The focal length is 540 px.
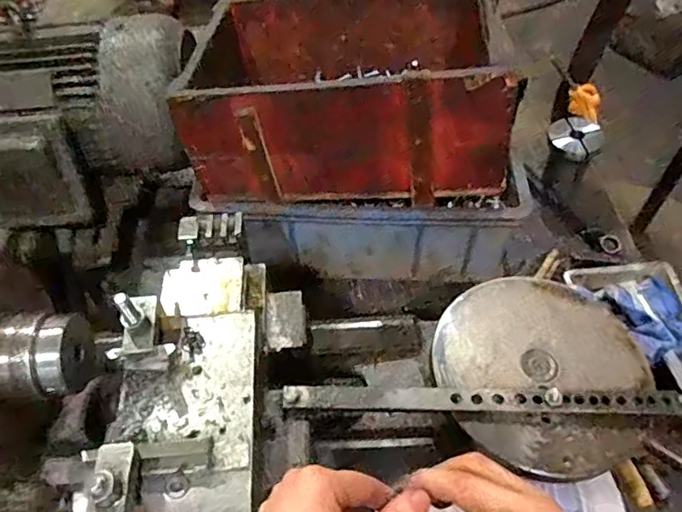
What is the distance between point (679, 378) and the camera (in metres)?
0.612

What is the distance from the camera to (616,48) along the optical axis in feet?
7.547

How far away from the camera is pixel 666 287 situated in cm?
68.2

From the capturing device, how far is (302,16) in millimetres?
721

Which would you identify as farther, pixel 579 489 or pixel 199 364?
pixel 579 489

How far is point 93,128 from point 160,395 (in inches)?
13.81

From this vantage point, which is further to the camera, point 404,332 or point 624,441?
point 404,332

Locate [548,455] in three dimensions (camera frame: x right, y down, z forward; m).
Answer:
(0.174, 0.169, 0.477)

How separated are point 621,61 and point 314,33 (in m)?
2.042

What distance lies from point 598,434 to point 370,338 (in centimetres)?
21.7

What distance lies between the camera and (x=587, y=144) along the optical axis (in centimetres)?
77.3

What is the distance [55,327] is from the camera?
43.3cm

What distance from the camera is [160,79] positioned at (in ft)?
2.023

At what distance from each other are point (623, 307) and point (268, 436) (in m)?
0.428

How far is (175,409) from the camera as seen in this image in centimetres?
44.3

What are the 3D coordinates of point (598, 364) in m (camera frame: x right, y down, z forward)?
(0.235, 0.100, 0.519)

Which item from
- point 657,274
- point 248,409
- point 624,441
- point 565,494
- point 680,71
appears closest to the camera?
point 248,409

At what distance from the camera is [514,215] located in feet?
2.090

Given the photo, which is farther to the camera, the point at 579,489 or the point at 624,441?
the point at 579,489

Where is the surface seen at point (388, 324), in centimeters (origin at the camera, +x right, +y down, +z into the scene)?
(4.7, 7.0, 56.3)

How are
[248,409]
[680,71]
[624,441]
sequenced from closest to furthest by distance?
1. [248,409]
2. [624,441]
3. [680,71]

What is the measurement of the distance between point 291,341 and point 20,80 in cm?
44.3

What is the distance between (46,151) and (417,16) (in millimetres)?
486
